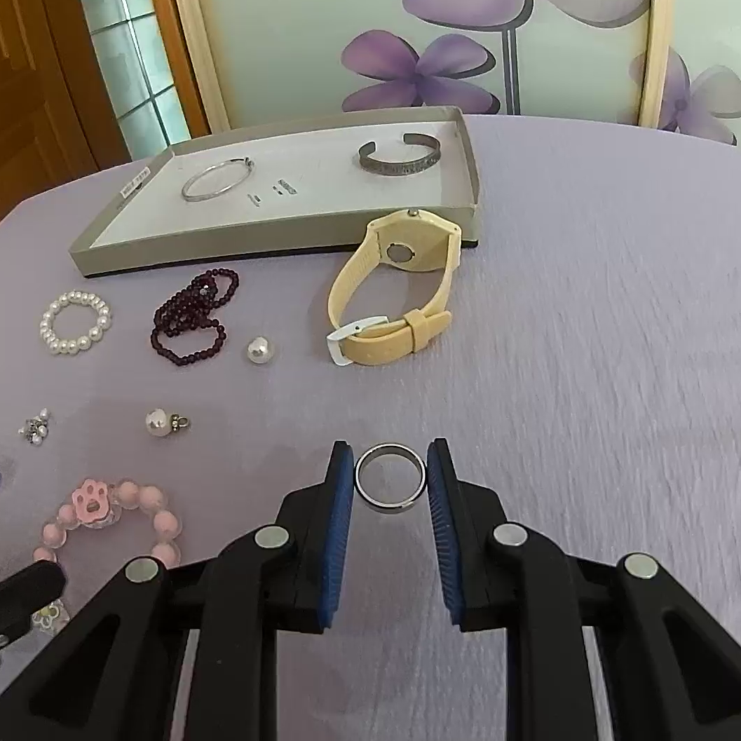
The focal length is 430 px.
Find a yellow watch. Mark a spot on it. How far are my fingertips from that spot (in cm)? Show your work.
Where the fingertips would meet: at (394, 464), depth ≈ 12.9 cm
Yellow watch: at (409, 239), depth ≈ 21.3 cm
Ahead = object depth - fingertip depth = 21.3 - 12.9 = 8.4 cm
Right of the fingertips ≈ 0.8 cm
Down from the fingertips ≈ -9.0 cm
Distance = √(ahead² + right² + down²) = √(8.4² + 0.8² + (-9.0)²) = 12.3 cm
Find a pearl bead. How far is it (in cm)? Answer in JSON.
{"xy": [261, 350], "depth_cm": 19.5}
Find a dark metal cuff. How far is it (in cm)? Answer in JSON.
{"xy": [428, 141], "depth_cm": 34.2}
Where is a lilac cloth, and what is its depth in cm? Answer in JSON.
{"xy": [681, 359], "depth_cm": 17.6}
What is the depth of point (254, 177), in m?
0.341
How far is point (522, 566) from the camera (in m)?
0.069
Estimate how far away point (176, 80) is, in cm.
63.4
